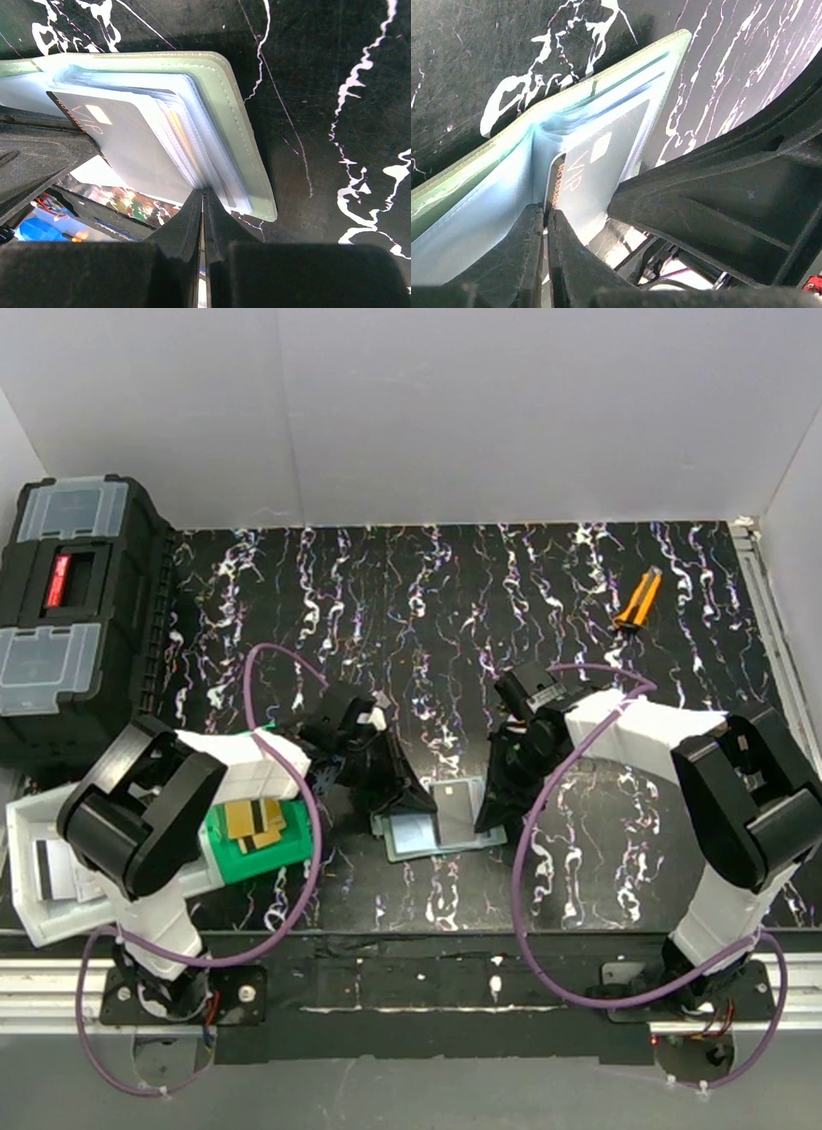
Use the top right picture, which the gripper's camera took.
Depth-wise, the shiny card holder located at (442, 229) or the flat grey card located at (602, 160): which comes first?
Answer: The shiny card holder.
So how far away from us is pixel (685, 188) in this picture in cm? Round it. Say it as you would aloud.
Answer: Nineteen centimetres.
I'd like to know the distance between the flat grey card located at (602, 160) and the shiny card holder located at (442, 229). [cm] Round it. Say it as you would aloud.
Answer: Seven centimetres.
